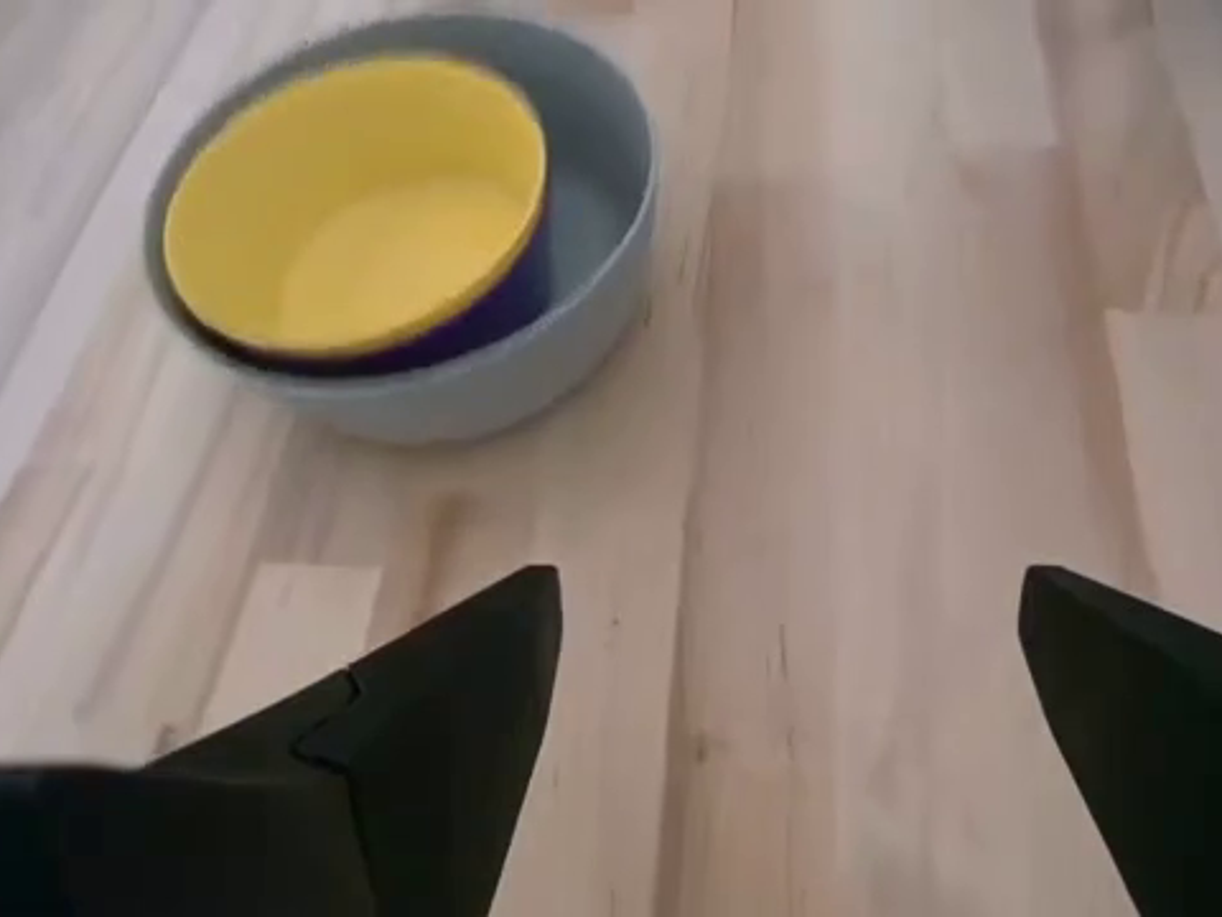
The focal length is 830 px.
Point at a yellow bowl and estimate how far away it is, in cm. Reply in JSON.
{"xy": [362, 192], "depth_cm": 29.0}
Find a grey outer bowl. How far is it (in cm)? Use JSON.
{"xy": [456, 398], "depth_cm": 23.6}
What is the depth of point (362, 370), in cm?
23.2
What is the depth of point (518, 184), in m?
0.27
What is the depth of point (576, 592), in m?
0.25
